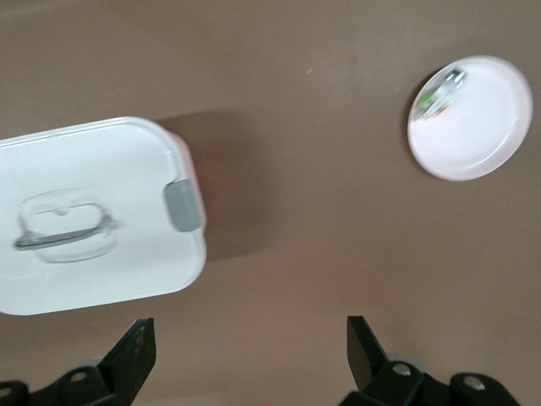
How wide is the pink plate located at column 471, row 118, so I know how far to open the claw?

Approximately 8.0 in.

